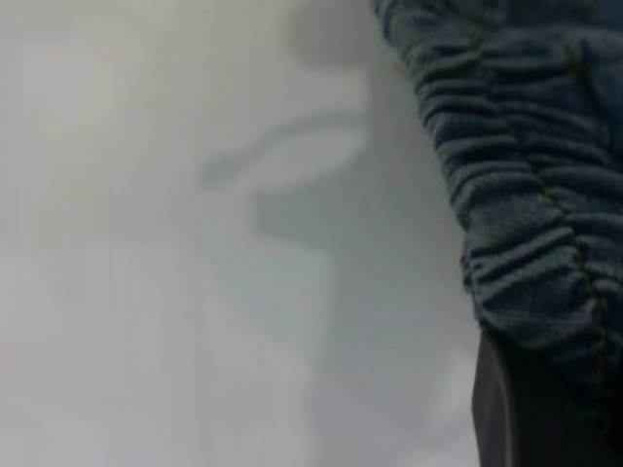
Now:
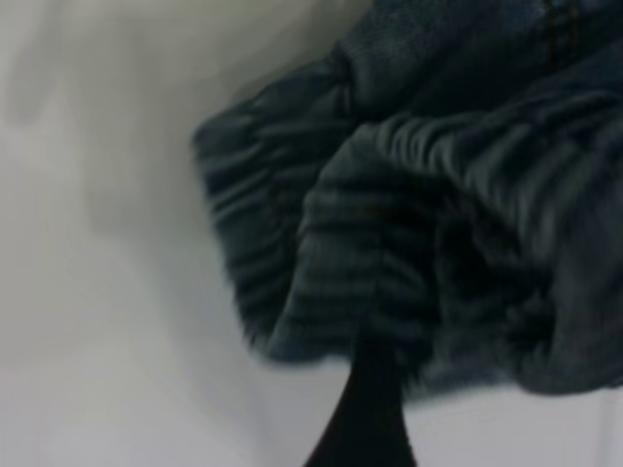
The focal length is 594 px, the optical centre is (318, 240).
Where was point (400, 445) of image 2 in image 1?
on the gripper
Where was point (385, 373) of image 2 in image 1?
on the gripper
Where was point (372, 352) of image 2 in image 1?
on the gripper
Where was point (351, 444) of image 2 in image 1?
on the gripper
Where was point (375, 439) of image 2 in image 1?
on the gripper
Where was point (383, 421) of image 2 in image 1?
on the gripper
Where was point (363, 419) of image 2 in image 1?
on the gripper
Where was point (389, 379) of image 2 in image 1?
on the gripper
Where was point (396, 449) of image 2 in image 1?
on the gripper
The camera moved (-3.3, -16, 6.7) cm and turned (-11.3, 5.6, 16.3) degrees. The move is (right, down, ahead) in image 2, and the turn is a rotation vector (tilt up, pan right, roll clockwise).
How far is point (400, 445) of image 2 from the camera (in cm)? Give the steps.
Same point in image 1: it moves with the camera, so can't triangulate
Depth ≈ 8.5 cm
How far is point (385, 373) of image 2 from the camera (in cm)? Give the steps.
Same point in image 1: it moves with the camera, so can't triangulate
Depth ≈ 10.6 cm
